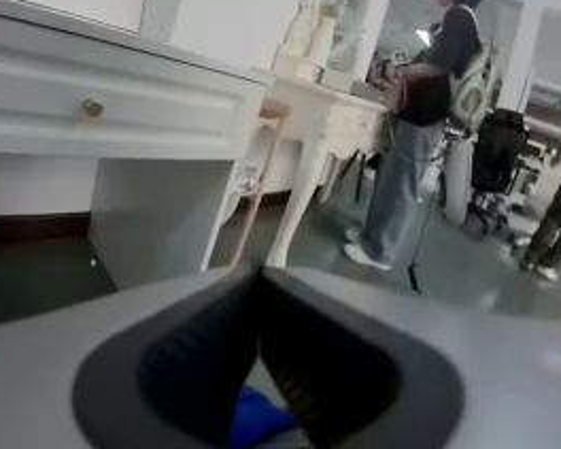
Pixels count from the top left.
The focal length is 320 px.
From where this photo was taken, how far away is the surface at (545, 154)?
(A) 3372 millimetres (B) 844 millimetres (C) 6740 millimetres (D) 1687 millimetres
(A)
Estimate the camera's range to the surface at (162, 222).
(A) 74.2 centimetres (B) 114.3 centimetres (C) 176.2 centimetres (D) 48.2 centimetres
(A)
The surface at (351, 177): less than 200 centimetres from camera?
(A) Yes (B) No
(B)
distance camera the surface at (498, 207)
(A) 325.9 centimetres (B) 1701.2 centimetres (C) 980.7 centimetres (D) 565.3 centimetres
(A)
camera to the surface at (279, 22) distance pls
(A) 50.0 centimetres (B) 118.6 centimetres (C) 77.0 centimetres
(B)
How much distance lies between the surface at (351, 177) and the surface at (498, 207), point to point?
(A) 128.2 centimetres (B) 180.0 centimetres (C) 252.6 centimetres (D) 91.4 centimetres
(B)
